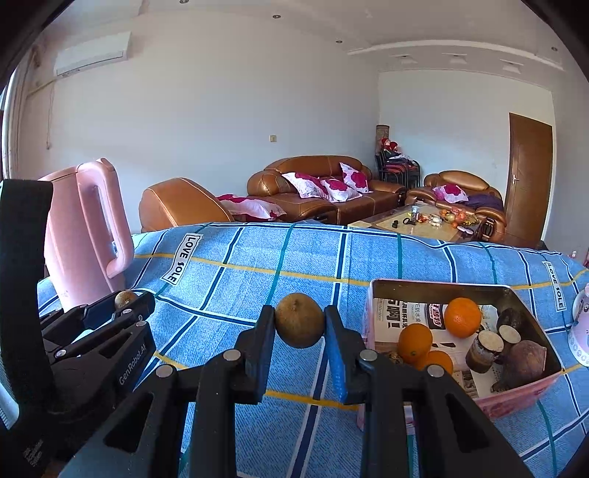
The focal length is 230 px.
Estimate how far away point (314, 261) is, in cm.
29.5
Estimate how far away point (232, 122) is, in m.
2.07
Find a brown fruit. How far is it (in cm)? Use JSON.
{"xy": [299, 319], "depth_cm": 10.6}
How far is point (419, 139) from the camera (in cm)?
331.8
